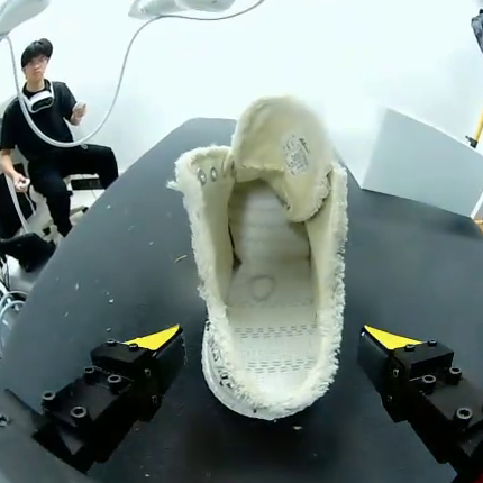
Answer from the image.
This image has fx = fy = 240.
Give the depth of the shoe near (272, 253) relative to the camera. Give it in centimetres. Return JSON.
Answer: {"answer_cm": 20.3}
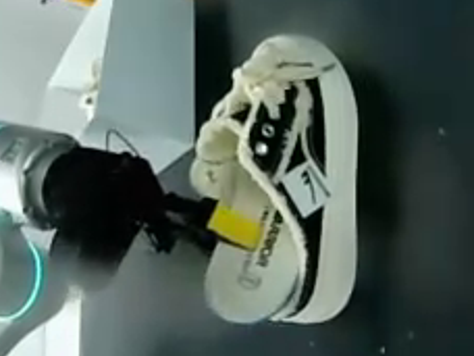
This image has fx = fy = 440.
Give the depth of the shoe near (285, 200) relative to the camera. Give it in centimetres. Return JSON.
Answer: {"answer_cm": 29.2}
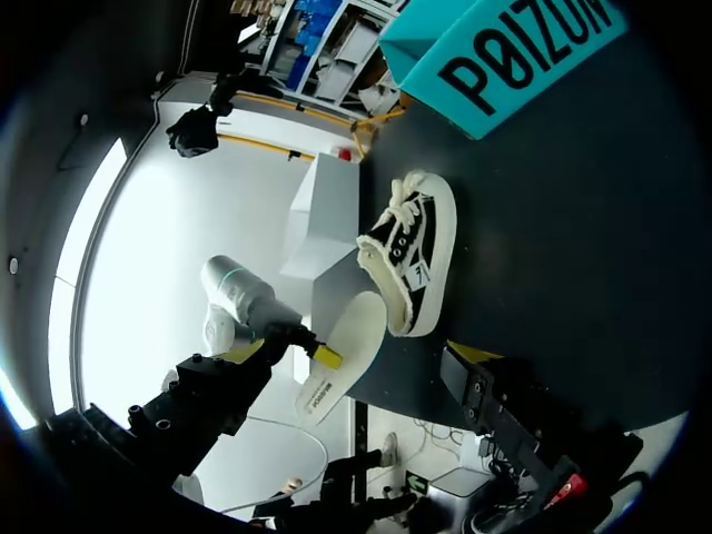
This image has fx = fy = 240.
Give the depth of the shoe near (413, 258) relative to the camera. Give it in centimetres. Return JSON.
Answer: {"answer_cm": 30.9}
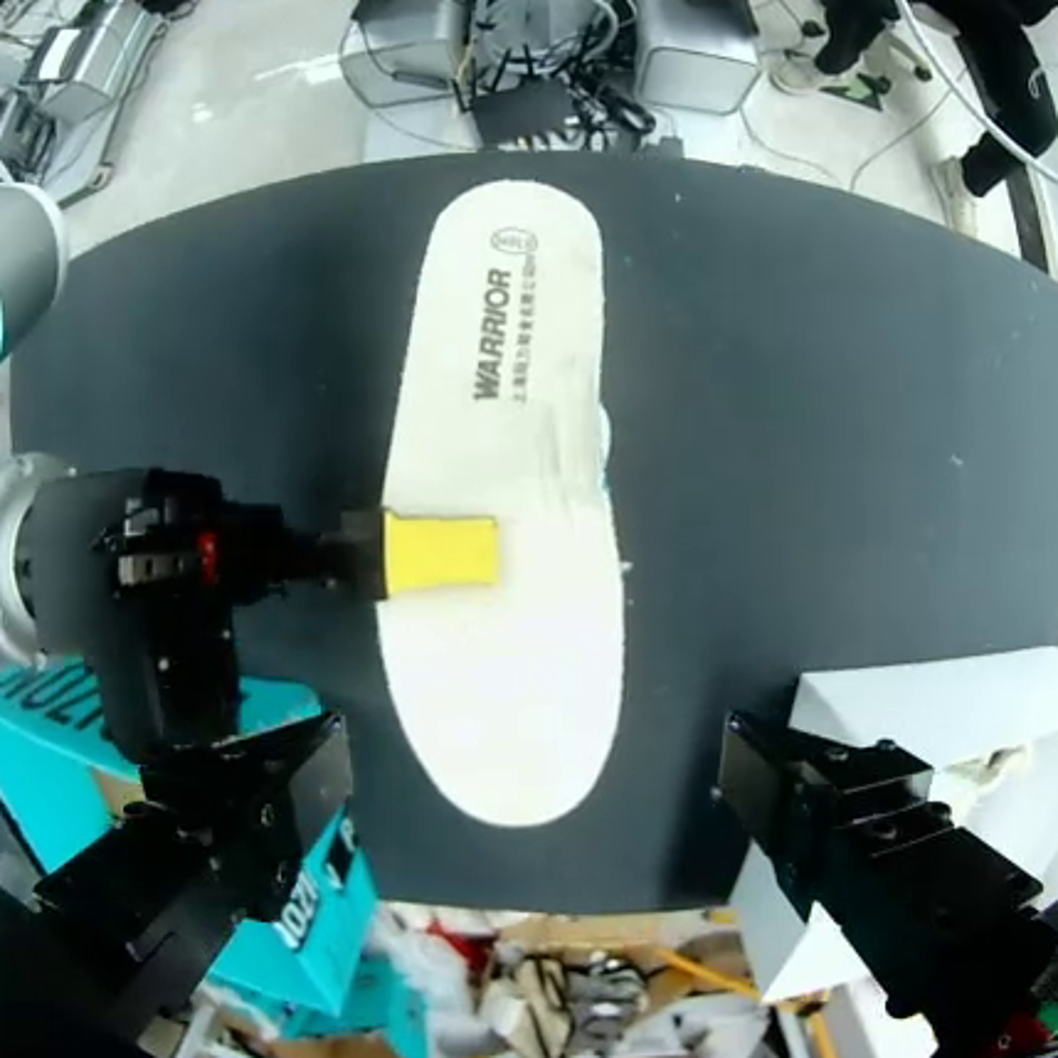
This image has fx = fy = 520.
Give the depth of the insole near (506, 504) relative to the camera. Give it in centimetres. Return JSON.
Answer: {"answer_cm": 17.3}
